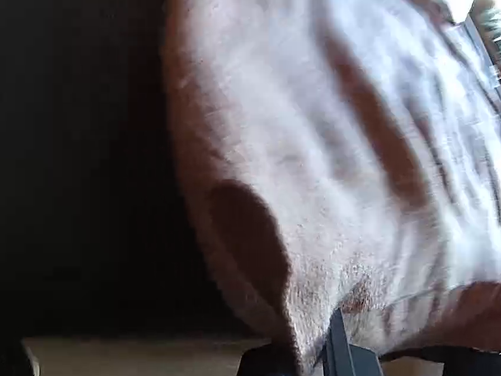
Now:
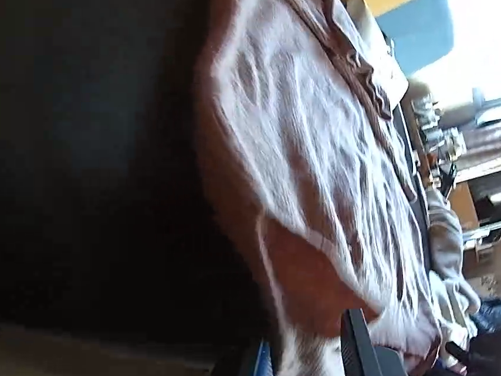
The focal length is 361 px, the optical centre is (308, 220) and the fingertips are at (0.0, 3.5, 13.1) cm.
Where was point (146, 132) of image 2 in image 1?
[130, 83]
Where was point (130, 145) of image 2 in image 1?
[114, 102]
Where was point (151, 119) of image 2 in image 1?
[137, 66]
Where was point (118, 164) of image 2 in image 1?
[98, 133]
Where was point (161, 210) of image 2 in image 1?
[147, 182]
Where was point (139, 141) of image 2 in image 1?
[124, 95]
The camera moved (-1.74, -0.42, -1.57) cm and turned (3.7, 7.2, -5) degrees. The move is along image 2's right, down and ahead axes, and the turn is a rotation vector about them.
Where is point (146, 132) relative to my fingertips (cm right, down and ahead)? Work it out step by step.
Same point in image 1: (130, 83)
Lens distortion: too large to triangulate
Estimated depth ≈ 12.4 cm
Right of the camera ≈ -6.1 cm
Down from the camera ≈ -3.3 cm
Offset = (right, down, depth) - fingertips = (-6.1, -3.3, 12.4) - (0.0, 3.5, 13.1) = (-6.1, -6.8, -0.7) cm
Would closing now pinch that exact spot? no
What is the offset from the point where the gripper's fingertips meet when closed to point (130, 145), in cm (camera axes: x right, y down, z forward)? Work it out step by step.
Same point in image 1: (114, 102)
Lens distortion: too large to triangulate
Estimated depth ≈ 11.8 cm
Right of the camera ≈ -6.5 cm
Down from the camera ≈ -2.7 cm
Offset = (right, down, depth) - fingertips = (-6.5, -2.7, 11.8) - (0.0, 3.5, 13.1) = (-6.5, -6.2, -1.3) cm
Would closing now pinch that exact spot? no
